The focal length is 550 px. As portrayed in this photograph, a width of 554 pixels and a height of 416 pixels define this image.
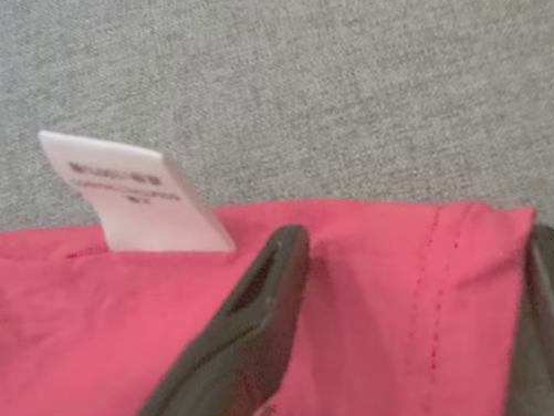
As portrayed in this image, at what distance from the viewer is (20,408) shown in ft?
0.415

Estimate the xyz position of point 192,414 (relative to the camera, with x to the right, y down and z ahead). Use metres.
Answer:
(-0.010, 0.025, 0.072)

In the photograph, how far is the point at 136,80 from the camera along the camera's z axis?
0.467 feet

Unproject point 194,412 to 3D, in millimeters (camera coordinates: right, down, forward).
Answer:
(-10, 25, 72)

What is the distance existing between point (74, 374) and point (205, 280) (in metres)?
0.033

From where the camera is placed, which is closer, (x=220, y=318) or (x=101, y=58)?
(x=220, y=318)

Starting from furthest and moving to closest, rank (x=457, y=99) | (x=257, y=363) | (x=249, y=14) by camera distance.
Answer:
(x=249, y=14) → (x=457, y=99) → (x=257, y=363)

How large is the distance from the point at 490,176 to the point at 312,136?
40mm

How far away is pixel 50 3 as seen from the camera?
0.520ft

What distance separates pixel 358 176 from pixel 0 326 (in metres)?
0.084

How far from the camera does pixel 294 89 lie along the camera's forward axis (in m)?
0.127

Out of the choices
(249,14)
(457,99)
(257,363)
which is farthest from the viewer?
(249,14)

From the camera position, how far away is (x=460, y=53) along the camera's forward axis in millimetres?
115

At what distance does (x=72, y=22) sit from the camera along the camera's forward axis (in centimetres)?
15.4

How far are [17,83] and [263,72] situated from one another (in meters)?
0.066

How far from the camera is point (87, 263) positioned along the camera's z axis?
127 millimetres

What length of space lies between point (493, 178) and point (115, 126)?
89mm

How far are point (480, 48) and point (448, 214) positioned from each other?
41 millimetres

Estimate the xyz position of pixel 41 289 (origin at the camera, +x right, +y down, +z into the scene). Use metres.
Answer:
(-0.049, 0.017, 0.131)

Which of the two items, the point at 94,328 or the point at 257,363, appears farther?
the point at 94,328

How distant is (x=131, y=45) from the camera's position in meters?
0.146

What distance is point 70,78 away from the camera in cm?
14.9

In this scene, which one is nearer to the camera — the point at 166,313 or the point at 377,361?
the point at 377,361
